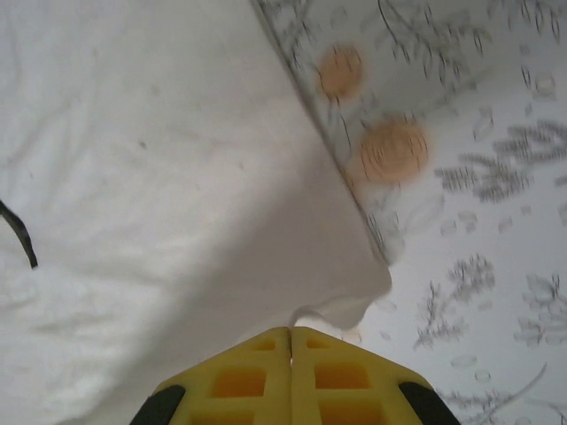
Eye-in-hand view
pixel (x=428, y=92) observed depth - 5.2 inches
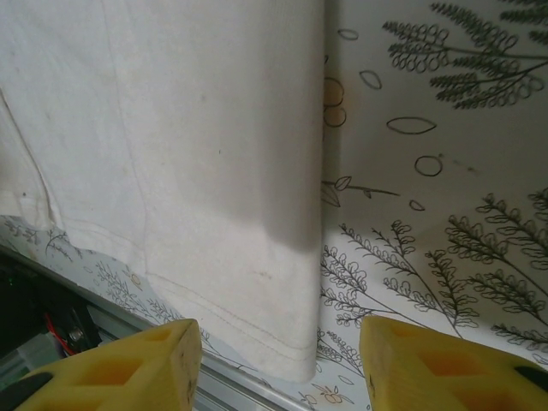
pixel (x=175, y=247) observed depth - 6.4 inches
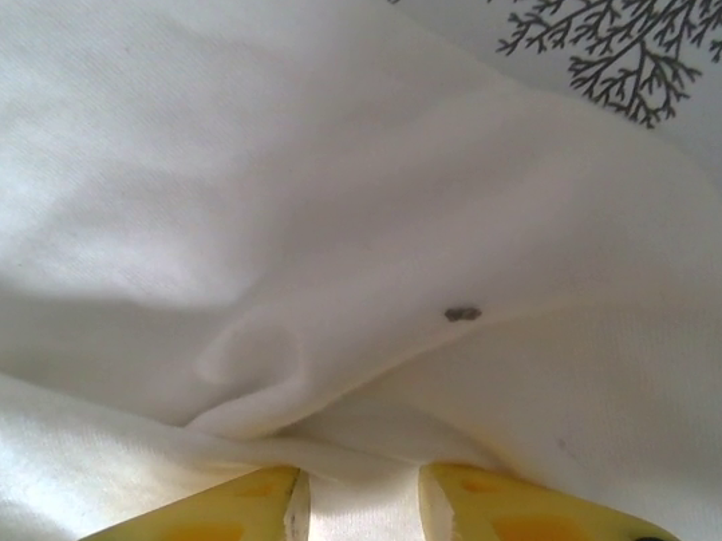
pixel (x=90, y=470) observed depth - 3.9 inches
